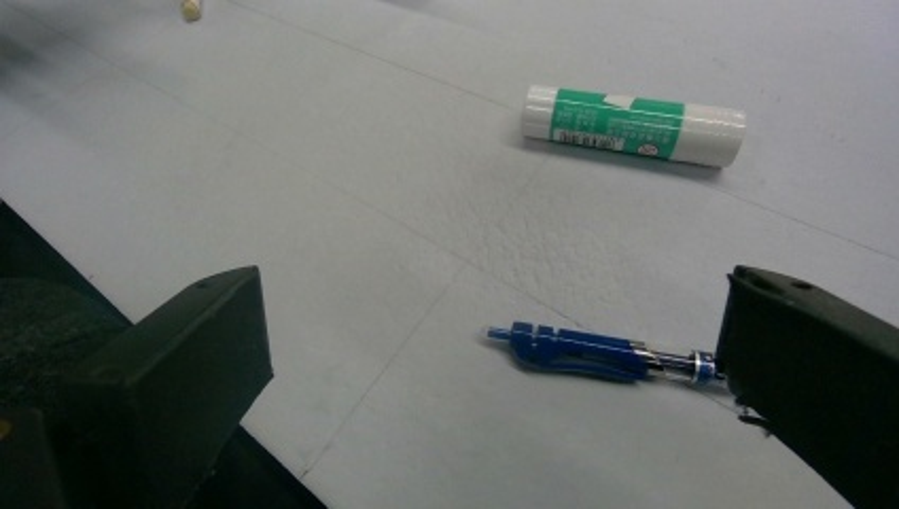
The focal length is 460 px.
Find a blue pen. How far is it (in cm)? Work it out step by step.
Pixel: (550, 348)
Edges: (601, 375), (607, 337)
Span in pixels = √((607 - 601)² + (375 - 337)²) = 38 px
Physical span ≈ 1.4 cm
Distance = focal length × physical span / span in pixels = 460 × 1.4 / 38 = 16.9 cm
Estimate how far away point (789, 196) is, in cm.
20.7
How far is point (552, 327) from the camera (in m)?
0.189
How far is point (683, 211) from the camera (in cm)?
20.9
